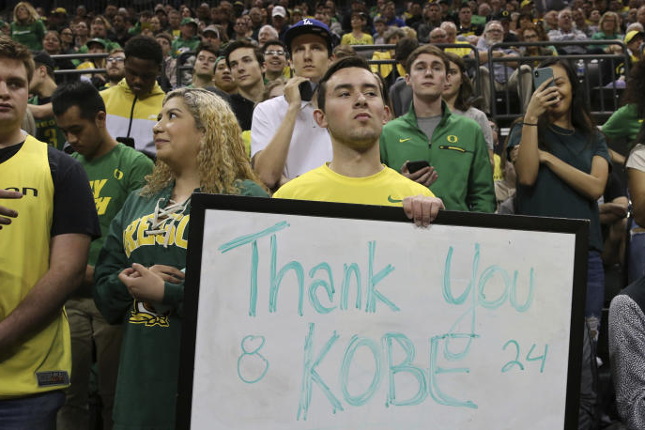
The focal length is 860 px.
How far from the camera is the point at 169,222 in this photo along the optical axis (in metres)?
3.32

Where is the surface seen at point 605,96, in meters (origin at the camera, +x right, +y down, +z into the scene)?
(3.18, -1.34, 9.59)

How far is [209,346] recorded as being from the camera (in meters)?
2.68

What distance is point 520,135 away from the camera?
5052 millimetres

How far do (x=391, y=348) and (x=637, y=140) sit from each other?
3.15m

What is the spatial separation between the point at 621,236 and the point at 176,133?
3.45 meters

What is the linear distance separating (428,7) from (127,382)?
1297cm

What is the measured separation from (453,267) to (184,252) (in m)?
1.05

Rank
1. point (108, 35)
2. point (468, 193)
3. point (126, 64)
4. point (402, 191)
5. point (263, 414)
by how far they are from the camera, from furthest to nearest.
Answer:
point (108, 35), point (126, 64), point (468, 193), point (402, 191), point (263, 414)

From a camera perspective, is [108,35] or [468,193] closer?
[468,193]

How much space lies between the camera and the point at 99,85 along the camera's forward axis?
9629 millimetres

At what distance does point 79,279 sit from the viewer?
314 centimetres

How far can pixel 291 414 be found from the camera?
268cm

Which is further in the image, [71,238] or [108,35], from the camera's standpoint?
[108,35]

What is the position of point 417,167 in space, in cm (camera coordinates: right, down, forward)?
(43, -22, 393)

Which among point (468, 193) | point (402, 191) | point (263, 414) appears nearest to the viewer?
point (263, 414)

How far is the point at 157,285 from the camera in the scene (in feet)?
9.93

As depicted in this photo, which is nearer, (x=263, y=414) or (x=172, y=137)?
(x=263, y=414)

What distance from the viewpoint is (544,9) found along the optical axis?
639 inches

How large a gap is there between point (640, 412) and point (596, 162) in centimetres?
178

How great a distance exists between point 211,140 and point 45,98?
346 cm

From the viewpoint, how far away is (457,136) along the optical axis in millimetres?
4803

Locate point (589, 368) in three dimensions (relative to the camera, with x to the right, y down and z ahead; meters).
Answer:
(1.12, 0.64, 3.57)
